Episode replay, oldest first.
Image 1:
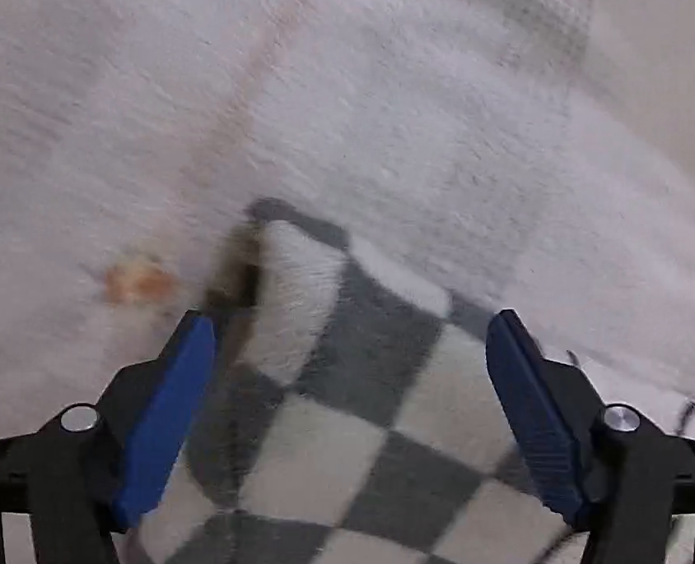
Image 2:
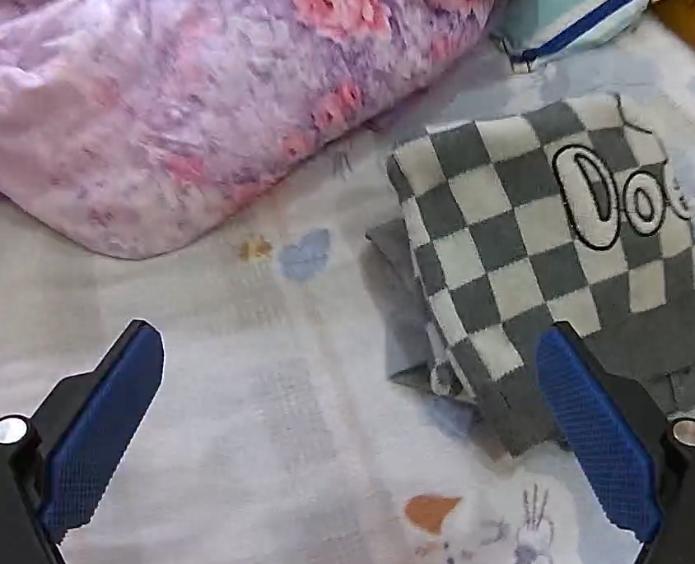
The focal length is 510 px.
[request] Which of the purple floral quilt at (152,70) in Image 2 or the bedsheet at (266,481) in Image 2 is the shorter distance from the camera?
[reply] the bedsheet
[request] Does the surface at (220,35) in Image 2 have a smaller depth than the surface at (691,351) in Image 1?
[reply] no
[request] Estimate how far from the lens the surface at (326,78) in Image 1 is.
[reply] approx. 251 mm
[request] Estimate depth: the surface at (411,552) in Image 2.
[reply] approx. 364 mm
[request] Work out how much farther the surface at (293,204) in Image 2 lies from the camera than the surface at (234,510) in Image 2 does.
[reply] approx. 156 mm
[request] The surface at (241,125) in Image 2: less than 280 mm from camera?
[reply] no
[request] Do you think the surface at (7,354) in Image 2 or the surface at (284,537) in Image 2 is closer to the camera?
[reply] the surface at (284,537) in Image 2
